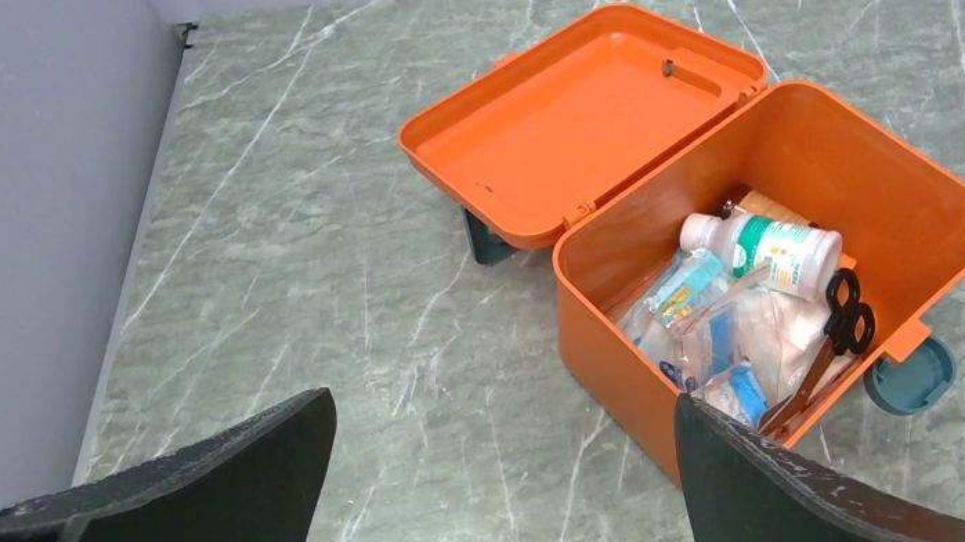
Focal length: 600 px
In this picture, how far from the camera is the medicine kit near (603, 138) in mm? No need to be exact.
405 mm.
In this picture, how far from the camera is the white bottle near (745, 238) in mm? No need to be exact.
388 mm.
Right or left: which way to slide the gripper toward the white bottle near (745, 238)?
Right.
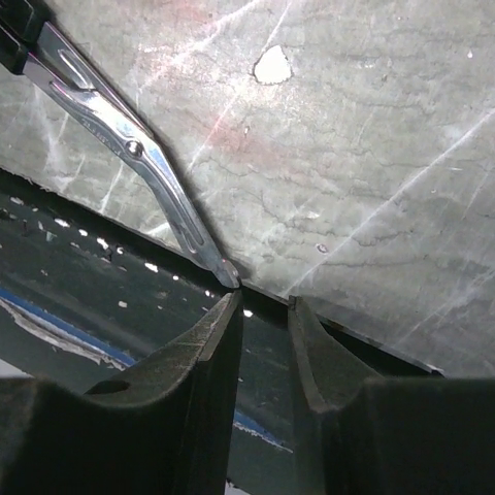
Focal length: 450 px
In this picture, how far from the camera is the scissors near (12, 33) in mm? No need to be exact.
134 mm.
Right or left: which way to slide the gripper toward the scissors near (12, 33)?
Left.
